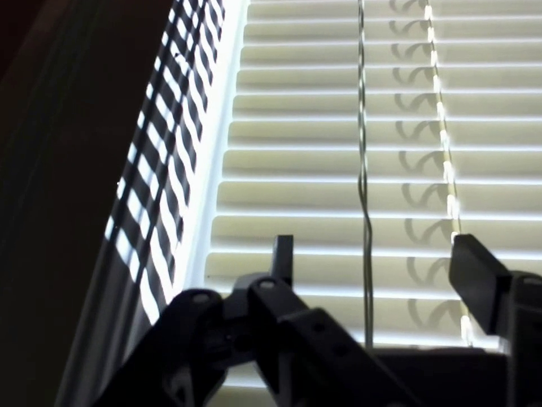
Measured from the camera, is the surface at [323, 48] farther than the surface at [111, 262]? Answer: Yes
Are the camera and the surface at [122, 31] separated by more than 120 mm? Answer: Yes
Given 700 mm, is the surface at [270, 70] nearer the camera than that? Answer: Yes
Please tell me the depth of the surface at [179, 47] as seen from the camera. Measure in millimeters. Answer: The distance between the camera and the surface at [179, 47] comes out to 263 mm.
